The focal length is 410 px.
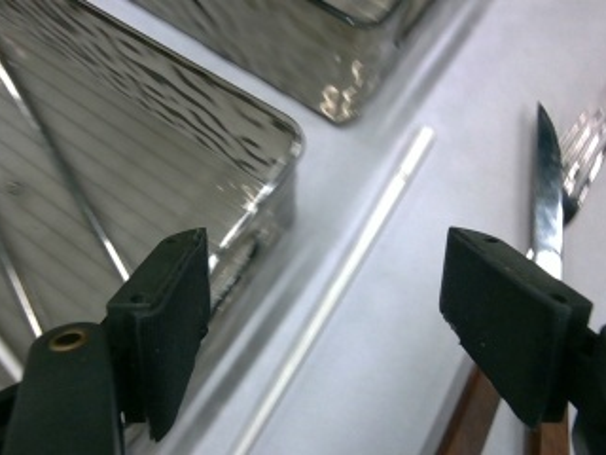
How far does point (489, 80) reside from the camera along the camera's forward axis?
0.758 ft

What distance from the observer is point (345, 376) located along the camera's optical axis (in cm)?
18.8

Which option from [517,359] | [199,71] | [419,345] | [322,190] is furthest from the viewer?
[322,190]

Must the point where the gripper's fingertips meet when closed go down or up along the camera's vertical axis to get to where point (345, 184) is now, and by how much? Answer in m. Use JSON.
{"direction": "up", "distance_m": 0.030}

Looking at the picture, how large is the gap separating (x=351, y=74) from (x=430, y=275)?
10.1cm

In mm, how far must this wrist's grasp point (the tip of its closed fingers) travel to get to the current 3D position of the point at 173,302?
50

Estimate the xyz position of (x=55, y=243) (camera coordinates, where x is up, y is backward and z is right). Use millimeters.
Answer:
(-8, -202, -124)

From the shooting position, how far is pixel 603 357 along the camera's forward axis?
2.50 inches

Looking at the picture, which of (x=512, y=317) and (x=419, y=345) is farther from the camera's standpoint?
(x=419, y=345)

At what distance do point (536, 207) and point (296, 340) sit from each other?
0.440 ft

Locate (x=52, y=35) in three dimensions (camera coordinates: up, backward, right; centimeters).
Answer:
(9.9, -20.8, -13.0)

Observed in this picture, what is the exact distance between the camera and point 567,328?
0.068 m

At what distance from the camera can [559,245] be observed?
200 mm

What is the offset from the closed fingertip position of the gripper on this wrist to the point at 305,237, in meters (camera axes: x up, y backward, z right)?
(0.002, -0.092, -0.006)

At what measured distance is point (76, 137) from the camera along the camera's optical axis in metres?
0.218

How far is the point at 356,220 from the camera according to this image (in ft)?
0.684

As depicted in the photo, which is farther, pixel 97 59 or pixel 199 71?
pixel 97 59

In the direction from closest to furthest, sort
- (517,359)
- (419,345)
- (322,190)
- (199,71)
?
(517,359), (199,71), (419,345), (322,190)

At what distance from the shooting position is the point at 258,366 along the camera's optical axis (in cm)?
18.9

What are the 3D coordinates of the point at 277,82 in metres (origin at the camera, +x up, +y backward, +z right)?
(0.077, -0.218, -0.014)

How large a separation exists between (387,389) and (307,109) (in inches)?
5.81

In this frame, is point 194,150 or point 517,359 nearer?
point 517,359

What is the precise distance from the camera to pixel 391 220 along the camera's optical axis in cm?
20.9

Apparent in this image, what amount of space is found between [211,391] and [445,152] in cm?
16.7

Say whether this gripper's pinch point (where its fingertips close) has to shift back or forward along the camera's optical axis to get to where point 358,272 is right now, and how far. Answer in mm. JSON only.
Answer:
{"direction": "forward", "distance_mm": 88}

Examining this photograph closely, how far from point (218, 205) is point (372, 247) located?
0.262 feet

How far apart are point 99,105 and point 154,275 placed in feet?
0.610
